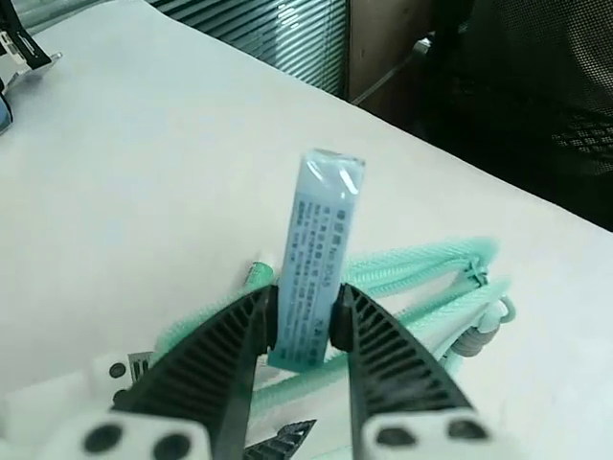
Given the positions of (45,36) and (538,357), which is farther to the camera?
(45,36)

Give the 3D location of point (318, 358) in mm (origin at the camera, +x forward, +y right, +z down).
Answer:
(137, 1, 41)

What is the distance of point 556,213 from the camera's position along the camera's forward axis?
45.4 cm

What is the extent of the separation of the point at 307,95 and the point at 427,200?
202mm

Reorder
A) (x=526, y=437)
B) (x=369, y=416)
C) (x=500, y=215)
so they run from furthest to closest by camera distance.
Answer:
1. (x=500, y=215)
2. (x=526, y=437)
3. (x=369, y=416)

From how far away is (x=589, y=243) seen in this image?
0.434 m

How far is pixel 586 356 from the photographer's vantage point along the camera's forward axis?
36.2cm

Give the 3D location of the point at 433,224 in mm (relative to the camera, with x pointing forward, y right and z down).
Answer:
(429, 116, -6)

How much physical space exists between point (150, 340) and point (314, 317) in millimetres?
243

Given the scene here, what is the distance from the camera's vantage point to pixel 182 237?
391 mm

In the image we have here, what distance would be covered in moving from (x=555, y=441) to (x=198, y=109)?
18.23 inches

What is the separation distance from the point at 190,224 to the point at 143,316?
95 millimetres

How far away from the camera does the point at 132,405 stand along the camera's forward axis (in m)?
0.082

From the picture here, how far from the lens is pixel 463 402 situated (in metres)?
0.086

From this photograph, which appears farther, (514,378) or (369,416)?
(514,378)

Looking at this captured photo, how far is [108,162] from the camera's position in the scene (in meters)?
0.435

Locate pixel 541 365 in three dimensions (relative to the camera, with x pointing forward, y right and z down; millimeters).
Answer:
(353, 183, 110)

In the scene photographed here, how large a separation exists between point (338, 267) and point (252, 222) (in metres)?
0.288

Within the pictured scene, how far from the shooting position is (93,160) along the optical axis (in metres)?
0.435

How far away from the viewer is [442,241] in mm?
418

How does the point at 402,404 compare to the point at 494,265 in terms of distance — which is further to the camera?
the point at 494,265

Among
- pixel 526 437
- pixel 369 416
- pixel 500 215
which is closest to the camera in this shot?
pixel 369 416

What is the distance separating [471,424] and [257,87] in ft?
1.665
